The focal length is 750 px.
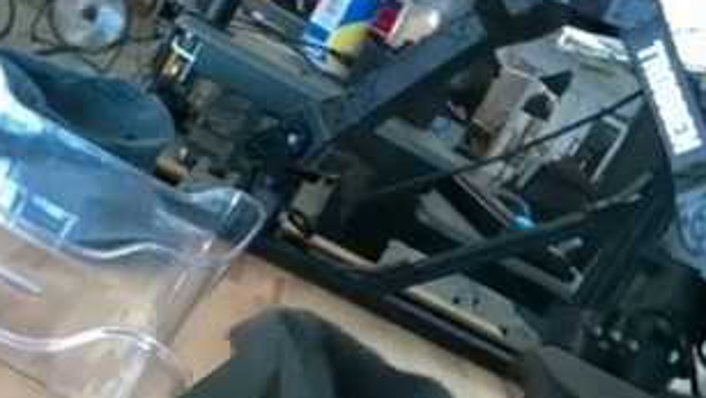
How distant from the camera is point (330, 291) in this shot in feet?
1.976

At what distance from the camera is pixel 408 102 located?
71.0 cm

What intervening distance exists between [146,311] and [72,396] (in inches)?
3.75

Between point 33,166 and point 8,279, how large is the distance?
0.072 metres

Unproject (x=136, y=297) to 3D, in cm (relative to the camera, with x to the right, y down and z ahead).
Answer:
(-12.9, 5.9, 43.9)

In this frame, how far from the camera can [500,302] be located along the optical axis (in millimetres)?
751

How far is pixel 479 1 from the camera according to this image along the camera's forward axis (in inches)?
26.49

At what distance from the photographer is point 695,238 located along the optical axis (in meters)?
0.544

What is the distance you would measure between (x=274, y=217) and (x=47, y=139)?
0.249m

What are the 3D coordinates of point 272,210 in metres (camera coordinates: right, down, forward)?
(-0.071, 0.011, 0.657)

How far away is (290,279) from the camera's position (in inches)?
23.24

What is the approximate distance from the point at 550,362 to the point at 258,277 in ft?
1.573

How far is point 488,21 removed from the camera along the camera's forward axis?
67.1cm

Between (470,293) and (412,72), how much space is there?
22.3 cm

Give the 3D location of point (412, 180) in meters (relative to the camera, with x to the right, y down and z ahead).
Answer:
(0.062, -0.018, 0.782)

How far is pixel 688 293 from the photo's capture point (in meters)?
0.523

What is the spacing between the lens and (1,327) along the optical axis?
35.7 centimetres
